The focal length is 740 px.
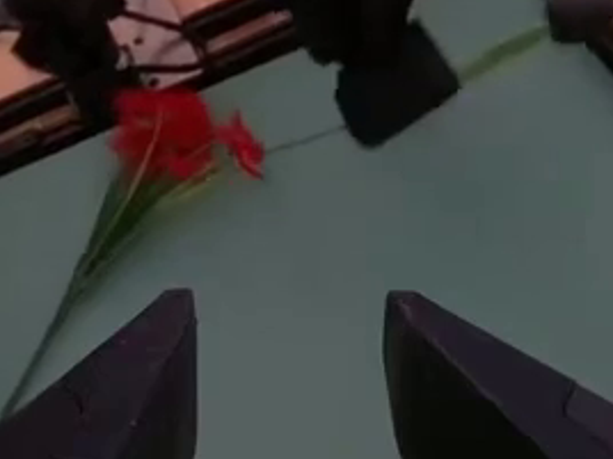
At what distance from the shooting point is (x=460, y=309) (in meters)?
0.504

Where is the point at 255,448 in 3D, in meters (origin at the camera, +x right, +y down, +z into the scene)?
(-0.034, 0.139, 0.479)

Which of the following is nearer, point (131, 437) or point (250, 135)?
point (131, 437)

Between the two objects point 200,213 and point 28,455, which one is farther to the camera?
point 200,213

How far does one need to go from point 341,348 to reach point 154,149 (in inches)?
8.00

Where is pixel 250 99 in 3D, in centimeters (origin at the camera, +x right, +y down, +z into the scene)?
(-4.8, -10.9, 61.5)

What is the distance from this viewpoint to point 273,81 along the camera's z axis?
0.620 meters

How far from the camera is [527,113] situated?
57.0 cm

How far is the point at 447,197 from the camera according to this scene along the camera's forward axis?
54.6 cm

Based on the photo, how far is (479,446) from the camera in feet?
0.258

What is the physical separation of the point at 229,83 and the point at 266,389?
0.876ft

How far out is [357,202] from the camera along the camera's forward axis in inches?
21.79

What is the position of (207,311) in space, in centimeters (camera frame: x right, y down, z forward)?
(-7.2, 5.8, 52.8)

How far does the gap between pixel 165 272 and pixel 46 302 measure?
9.5cm

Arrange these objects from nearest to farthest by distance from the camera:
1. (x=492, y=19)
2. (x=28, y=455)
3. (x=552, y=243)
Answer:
(x=28, y=455), (x=552, y=243), (x=492, y=19)

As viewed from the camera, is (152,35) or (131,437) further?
(152,35)

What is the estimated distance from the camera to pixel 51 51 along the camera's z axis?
53.3cm

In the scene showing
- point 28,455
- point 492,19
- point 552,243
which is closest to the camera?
point 28,455

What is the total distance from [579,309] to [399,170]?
156mm

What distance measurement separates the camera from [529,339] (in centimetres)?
49.0

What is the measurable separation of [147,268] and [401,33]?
0.270 meters

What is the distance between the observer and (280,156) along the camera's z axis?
0.583m

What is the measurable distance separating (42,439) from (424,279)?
46.7cm
